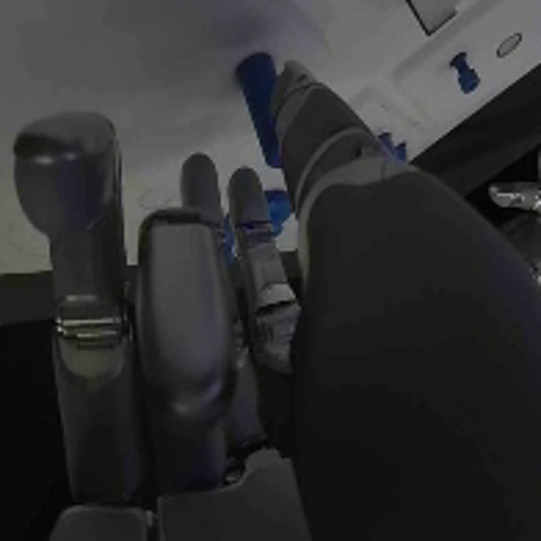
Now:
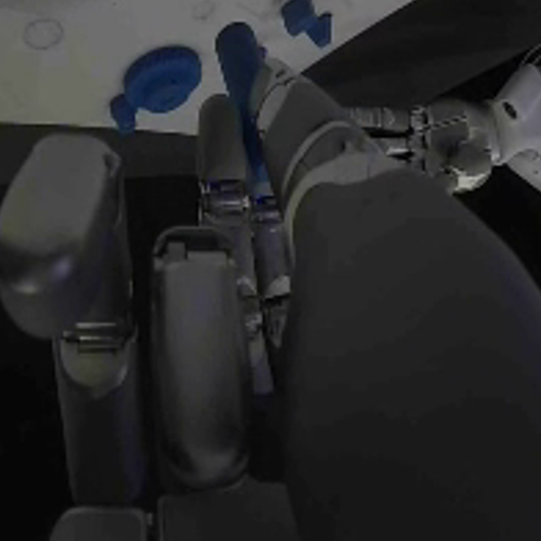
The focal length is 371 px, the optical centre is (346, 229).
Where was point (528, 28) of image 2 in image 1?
out of view
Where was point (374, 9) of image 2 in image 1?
[442, 130]
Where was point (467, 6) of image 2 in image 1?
[523, 104]
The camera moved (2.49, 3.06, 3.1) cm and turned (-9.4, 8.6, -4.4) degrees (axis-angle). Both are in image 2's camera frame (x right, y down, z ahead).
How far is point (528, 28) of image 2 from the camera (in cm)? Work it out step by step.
In image 1: out of view, so can't triangulate
Estimated depth ≈ 54.7 cm
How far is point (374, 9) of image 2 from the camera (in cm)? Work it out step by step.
In image 1: (442, 130)
Lens distortion: too large to triangulate
Estimated depth ≈ 31.7 cm
